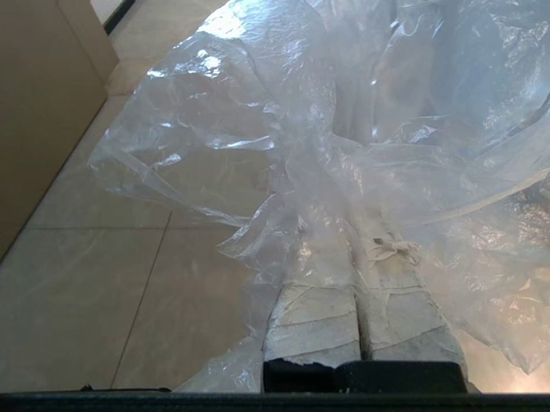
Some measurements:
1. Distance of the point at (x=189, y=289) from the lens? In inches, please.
34.0 inches.
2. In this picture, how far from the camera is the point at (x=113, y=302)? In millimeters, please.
870 millimeters.
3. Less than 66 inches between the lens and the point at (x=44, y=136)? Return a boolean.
True
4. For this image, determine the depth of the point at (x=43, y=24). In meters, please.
1.146 meters.
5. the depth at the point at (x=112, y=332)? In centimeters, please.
82.3 centimeters.
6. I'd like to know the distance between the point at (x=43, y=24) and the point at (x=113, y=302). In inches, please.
33.7 inches.
